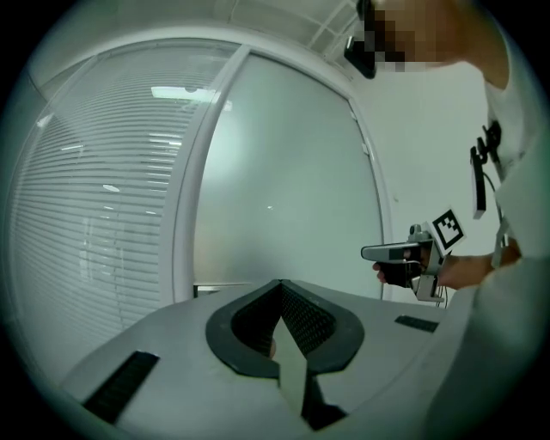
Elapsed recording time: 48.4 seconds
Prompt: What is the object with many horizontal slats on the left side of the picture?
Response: It is a set of window blinds.

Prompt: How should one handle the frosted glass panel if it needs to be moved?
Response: Gently, without striking the glass.

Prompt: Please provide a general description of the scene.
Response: The photo shows a bright indoor space through a wide fisheye lens, with a frosted glass panel and horizontal blinds in the background. A person in light-coloured clothing stands on the right, with a device bearing a black-and-white square marker at the hand. Dark gripper parts are visible at the bottom centre above a pale surface.

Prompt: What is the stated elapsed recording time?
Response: 48.4 seconds

Prompt: Guess how far the point at pixel (284, 173) is from the lens. [millimeters]
Response: About 418 mm

